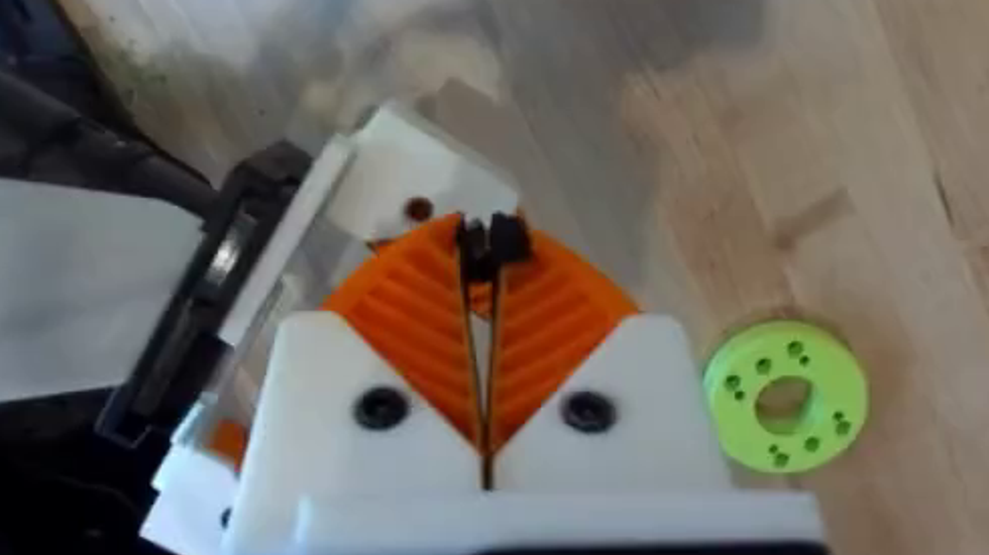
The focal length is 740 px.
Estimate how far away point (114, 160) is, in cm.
24.0
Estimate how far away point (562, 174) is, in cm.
41.1
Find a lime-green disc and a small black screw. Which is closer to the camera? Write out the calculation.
Lime-green disc: pixel (786, 352), depth ≈ 41.0 cm
Small black screw: pixel (588, 408), depth ≈ 13.1 cm
Compare the depths: 13.1 < 41.0
Answer: small black screw
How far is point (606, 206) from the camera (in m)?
0.415
